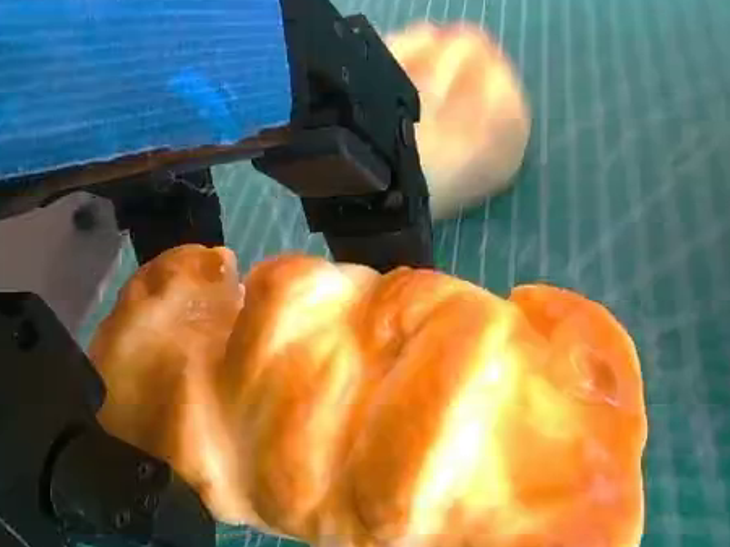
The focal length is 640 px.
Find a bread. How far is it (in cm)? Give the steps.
Pixel: (474, 127)
Opposite edges: (444, 27), (489, 195)
Apparent size = √((489 - 444)² + (195 - 27)²) = 174 px
Real size ≈ 6.4 cm
Distance from the camera = focal length × real size / apparent size = 640 × 6.4 / 174 = 23.5 cm
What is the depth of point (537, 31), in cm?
29.6
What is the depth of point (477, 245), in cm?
22.3
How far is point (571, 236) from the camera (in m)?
0.212
